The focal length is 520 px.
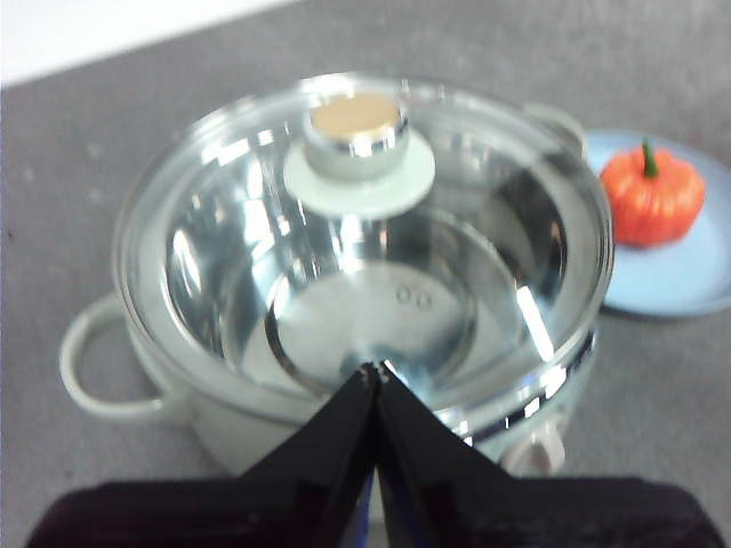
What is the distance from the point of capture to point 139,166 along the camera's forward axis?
51.5 cm

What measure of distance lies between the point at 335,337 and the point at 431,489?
0.893ft

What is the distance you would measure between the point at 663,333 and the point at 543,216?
0.524 ft

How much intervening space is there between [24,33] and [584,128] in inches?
24.61

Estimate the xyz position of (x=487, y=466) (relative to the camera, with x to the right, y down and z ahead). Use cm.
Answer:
(1.8, 3.0, 8.2)

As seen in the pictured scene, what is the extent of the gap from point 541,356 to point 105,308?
0.668 feet

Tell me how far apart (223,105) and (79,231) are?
0.21m

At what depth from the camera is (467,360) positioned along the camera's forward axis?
0.32 metres

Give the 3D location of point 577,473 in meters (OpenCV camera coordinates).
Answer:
(0.122, 0.119, 0.312)

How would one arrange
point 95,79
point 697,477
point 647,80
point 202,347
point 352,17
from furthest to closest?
point 352,17 > point 95,79 > point 647,80 > point 697,477 > point 202,347

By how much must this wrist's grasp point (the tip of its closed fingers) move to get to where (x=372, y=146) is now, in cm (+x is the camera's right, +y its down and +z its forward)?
(0.0, -7.9, 8.0)

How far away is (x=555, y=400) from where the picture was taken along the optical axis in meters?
0.21

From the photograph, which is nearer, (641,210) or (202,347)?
(202,347)

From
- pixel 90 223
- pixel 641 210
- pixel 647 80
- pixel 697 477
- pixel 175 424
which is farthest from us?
pixel 647 80

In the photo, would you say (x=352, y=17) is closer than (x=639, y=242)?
No

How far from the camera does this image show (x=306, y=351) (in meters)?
0.33

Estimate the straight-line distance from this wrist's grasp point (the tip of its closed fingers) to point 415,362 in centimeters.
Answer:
19.8

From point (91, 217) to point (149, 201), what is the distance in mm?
237

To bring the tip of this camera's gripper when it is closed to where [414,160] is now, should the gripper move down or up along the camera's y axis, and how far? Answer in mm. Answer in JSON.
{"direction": "up", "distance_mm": 78}

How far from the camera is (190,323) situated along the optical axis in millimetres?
244

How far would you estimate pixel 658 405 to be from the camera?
0.34 metres

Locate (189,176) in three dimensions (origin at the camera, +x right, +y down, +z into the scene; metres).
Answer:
(-0.106, -0.056, 0.298)

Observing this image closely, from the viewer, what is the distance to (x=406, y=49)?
24.87 inches

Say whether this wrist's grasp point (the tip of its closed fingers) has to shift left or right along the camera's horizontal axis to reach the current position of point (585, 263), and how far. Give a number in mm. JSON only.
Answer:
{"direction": "right", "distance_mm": 97}

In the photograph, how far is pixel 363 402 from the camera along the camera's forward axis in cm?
10.7

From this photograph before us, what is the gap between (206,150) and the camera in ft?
1.00
